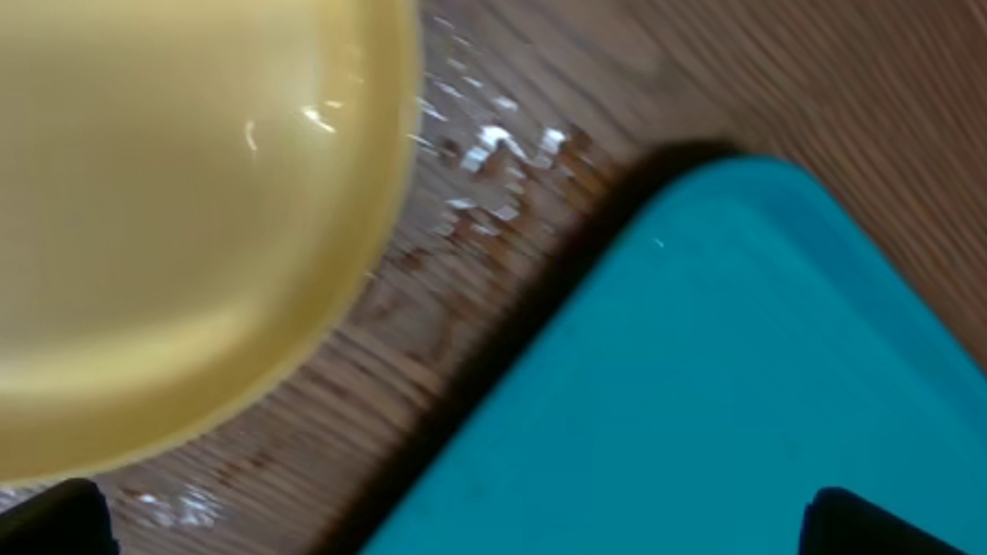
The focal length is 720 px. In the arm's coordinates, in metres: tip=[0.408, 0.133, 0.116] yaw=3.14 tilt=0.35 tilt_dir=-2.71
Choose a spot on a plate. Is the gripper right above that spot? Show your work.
Plate: pixel (36, 157)
Where the gripper would land: (331, 280)
Error right in the image ≈ -0.068 m
Error up in the image ≈ 0.033 m
Image right, in the arm's axes = (cos(yaw), sin(yaw)) = (cos(3.14), sin(3.14)) = (-1.000, 0.002)
Image up, in the arm's axes = (-sin(yaw), cos(yaw)) = (-0.002, -1.000)
Move = error right × image right + error up × image up = -0.068 × (-1.000, 0.002) + 0.033 × (-0.002, -1.000) = (0.068, -0.033) m
Target = tip + move = (0.408, 0.133) + (0.068, -0.033) = (0.476, 0.100) m
Length of the move = √(0.068² + (-0.033)²) = 0.076 m
Lined up (within 0.02 m)? 0.076 ≥ 0.02, so no
